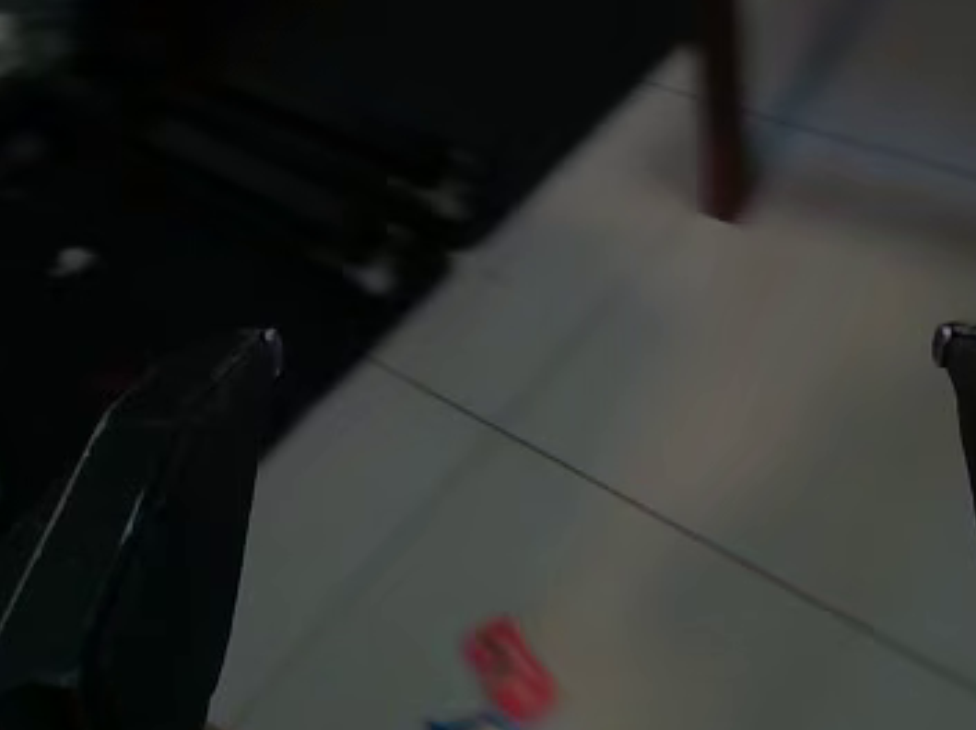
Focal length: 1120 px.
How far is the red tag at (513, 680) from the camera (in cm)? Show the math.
Real span: about 8.4 cm
Opposite edges: (478, 628), (540, 719)
Span in pixels = sqrt((540 - 478)^2 + (719 - 628)^2) = 110 px
Depth = focal length * real span / span in pixels = 1120 * 8.4 / 110 = 85.5 cm
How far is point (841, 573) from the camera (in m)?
0.86
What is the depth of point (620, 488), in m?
0.95
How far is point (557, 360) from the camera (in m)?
1.06
